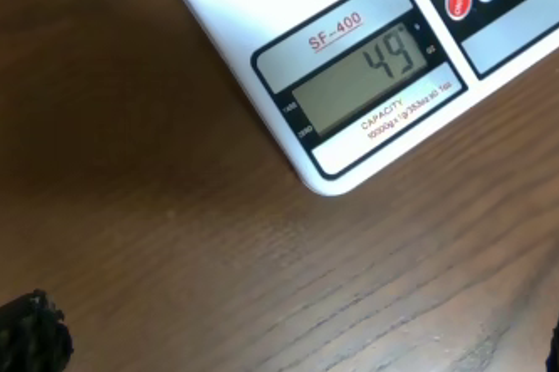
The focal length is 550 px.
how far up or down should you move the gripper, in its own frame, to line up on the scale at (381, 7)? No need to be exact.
1 inch up
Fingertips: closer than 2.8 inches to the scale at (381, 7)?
No
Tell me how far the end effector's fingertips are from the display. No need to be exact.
roughly 5 inches
